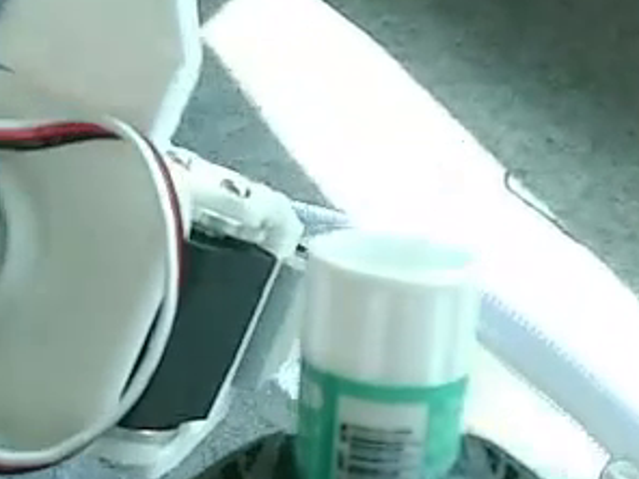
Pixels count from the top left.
Prompt: I want to know how far the spot at pixel (x=78, y=167) is from the camera. I need it in m. Format: JSON
Response: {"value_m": 0.140}

Prompt: Can you tell if the spot at pixel (x=102, y=29) is more than 0.3 meters away from the camera? Format: JSON
Response: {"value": false}

Prompt: Of the spot at pixel (x=340, y=266) and the spot at pixel (x=31, y=238), which one is farther from the camera? Format: JSON
Response: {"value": "spot at pixel (x=31, y=238)"}

